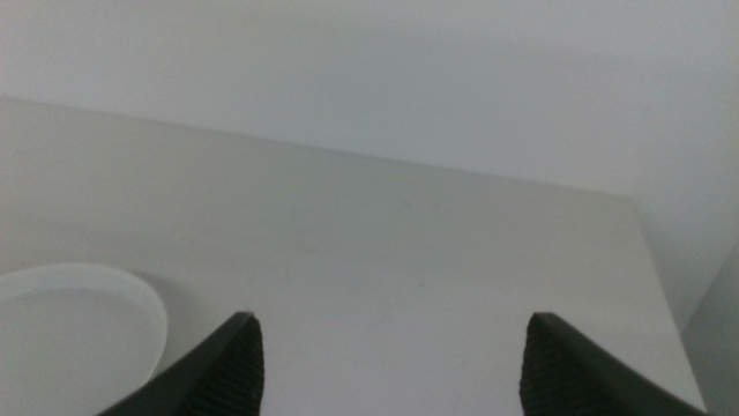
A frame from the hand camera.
**Point to a white bowl, then give the depth in inches.**
<69, 335>, 16 inches

